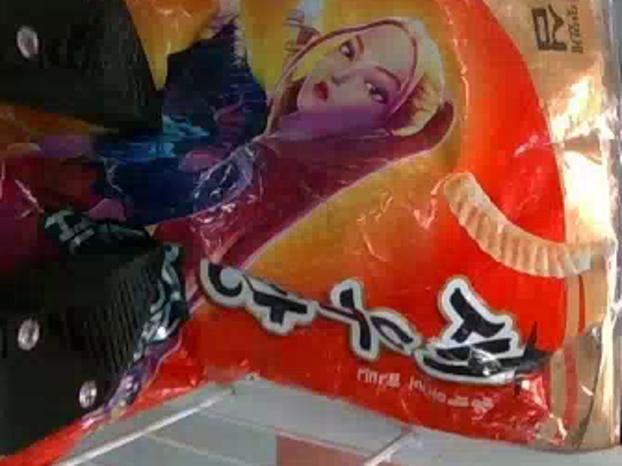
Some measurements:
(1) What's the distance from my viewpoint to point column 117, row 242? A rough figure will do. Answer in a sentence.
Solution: The estimated depth of point column 117, row 242 from the camera is 16 centimetres.
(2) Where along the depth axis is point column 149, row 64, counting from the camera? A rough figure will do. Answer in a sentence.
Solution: The distance from the camera to point column 149, row 64 is 17 centimetres.
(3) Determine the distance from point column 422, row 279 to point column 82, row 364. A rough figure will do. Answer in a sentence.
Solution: The distance separating point column 422, row 279 and point column 82, row 364 is roughly 7 centimetres.
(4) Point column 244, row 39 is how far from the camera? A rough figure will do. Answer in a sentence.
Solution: Point column 244, row 39 has a depth from the camera of 17 centimetres.
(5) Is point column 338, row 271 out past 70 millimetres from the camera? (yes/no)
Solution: yes
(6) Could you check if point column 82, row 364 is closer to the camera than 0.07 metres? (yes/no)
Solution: no
